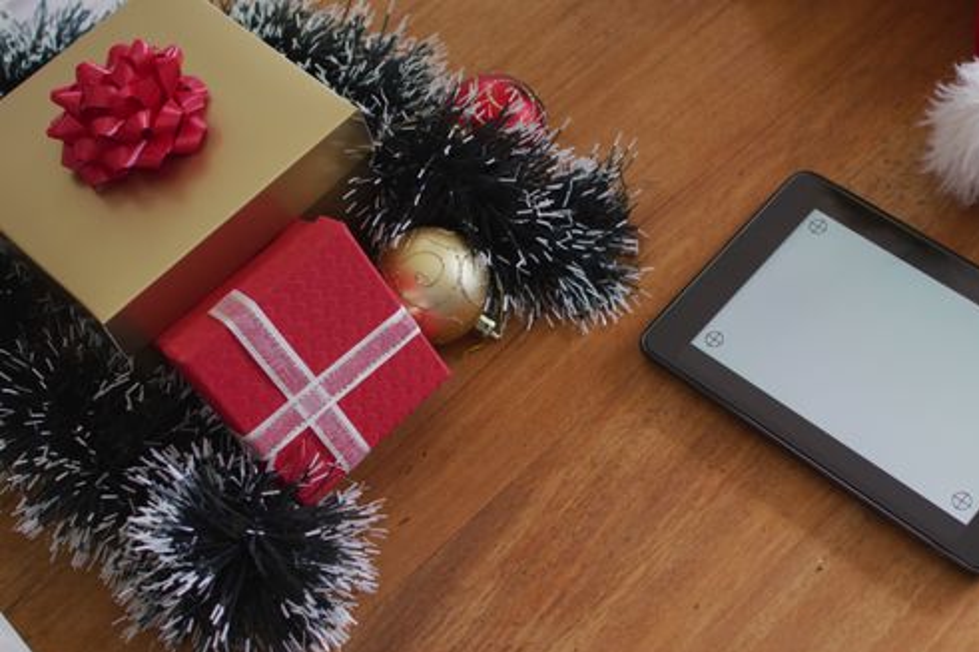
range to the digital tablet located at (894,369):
79.6 cm
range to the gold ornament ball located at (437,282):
79.7 cm
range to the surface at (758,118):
86.4 cm
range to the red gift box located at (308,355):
76.7 cm
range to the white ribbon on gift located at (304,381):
76.7 cm
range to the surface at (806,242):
82.8 cm
